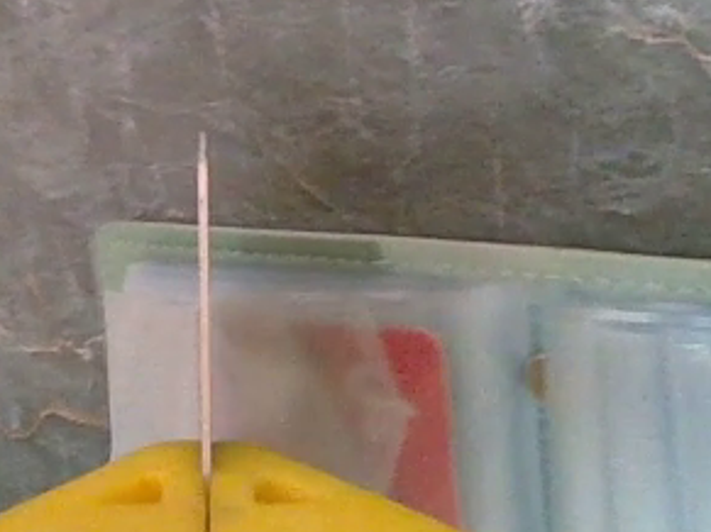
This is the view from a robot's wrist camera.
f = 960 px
Q: Which is farther from the spot the photo was taken from, the surface at (616,250) or the surface at (406,513)?
A: The surface at (616,250).
Q: Please report the distance between the lens and the surface at (218,386). Roughly is fine.
A: 160 mm.
Q: Say which is nearer to the lens: the surface at (646,303) or the surface at (32,462).
A: The surface at (646,303).
Q: What's the z-distance of the surface at (614,220) from the camera? Roughly is fine.
A: 117 mm.
